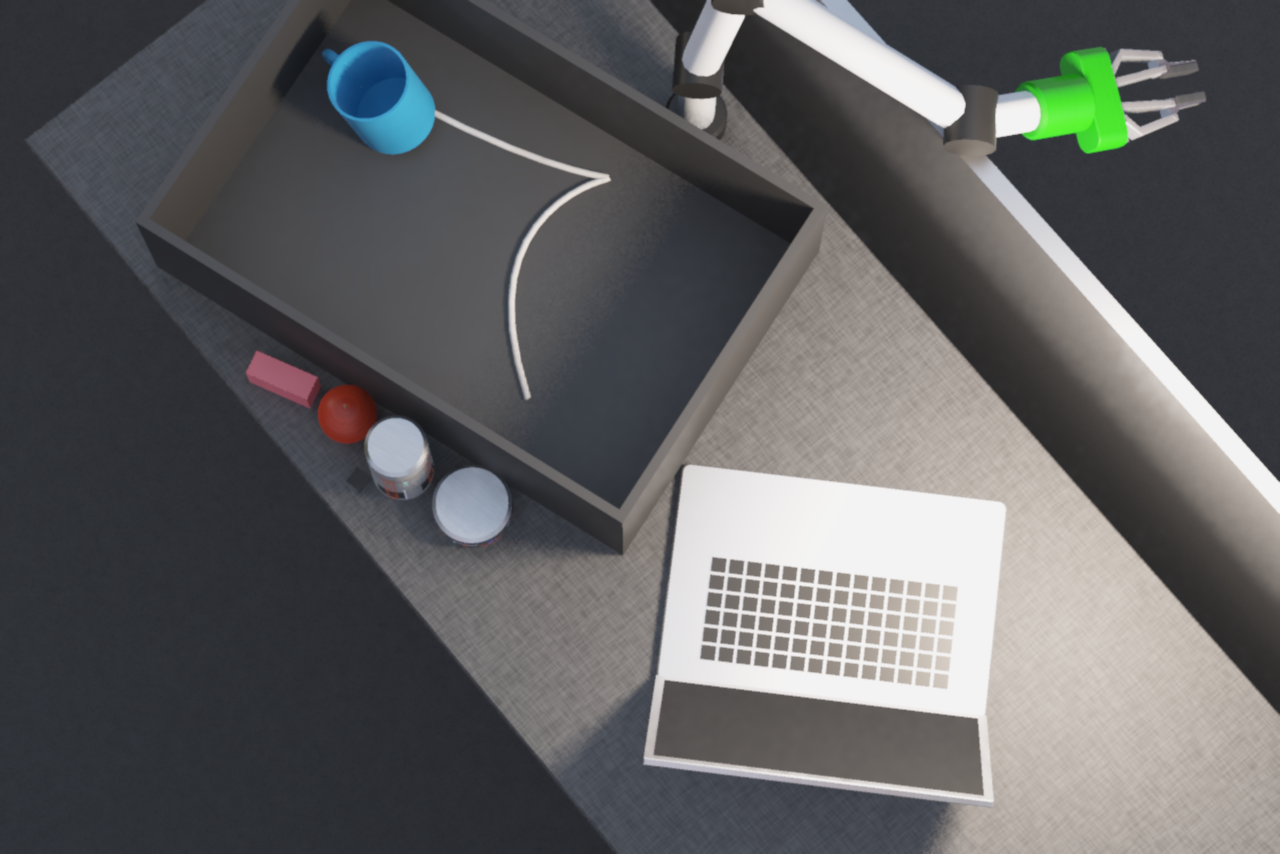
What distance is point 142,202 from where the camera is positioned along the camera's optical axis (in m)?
3.76

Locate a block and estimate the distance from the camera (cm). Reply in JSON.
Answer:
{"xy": [283, 379], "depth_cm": 367.2}

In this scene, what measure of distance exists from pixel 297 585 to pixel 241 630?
3.66 inches

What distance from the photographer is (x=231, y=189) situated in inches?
148.02

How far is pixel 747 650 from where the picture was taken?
3.63 m

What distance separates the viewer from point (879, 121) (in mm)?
3573

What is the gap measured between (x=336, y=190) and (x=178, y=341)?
33.72 inches

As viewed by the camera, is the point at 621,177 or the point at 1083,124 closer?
the point at 1083,124

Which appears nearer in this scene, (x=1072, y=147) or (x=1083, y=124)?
(x=1083, y=124)

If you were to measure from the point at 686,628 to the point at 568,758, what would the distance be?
0.18m

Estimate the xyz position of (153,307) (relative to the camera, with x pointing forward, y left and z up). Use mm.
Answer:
(4567, 646, 159)

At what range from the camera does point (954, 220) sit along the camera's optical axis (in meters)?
3.59

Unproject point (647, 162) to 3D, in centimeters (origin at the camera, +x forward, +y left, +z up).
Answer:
(376.8, -0.8, 29.0)

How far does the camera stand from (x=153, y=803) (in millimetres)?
4415

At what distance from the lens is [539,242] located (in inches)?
147.51

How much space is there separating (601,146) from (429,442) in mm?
380

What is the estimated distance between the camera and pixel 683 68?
3.57 metres
